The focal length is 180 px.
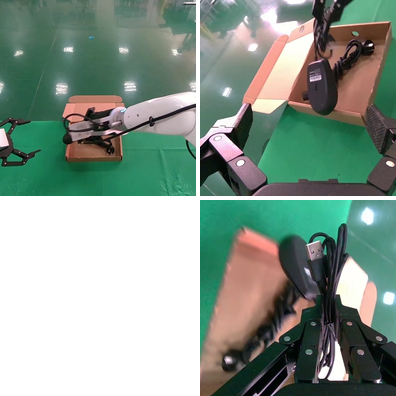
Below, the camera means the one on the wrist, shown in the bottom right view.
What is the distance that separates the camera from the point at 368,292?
49.6cm

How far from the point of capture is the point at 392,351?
8.6cm

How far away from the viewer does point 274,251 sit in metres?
0.32

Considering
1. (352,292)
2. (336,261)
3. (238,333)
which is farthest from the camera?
(352,292)

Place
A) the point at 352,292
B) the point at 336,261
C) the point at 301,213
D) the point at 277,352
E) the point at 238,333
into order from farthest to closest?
the point at 352,292 → the point at 301,213 → the point at 238,333 → the point at 336,261 → the point at 277,352

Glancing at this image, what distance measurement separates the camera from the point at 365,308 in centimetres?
49.2

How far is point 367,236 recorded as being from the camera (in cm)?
49.4

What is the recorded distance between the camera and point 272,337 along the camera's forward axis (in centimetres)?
33.7

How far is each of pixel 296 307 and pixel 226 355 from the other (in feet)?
0.49

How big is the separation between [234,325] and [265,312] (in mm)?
56

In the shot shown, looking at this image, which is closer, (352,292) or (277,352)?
(277,352)

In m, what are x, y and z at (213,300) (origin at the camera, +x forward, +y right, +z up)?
(0.290, -0.129, -0.004)

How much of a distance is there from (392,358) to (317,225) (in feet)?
1.17

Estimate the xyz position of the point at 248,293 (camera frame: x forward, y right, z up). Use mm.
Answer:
(317, -83, 7)

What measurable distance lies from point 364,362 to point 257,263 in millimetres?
277

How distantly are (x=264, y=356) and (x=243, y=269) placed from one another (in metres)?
0.24

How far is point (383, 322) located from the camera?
21.97 inches

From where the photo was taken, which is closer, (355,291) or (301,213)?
(301,213)

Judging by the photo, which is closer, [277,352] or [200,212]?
[277,352]

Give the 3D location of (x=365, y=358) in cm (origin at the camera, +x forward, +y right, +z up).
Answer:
(8.0, 3.2, -2.9)

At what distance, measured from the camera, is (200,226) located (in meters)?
0.28

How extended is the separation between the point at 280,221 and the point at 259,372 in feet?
1.03

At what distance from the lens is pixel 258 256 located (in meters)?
0.32
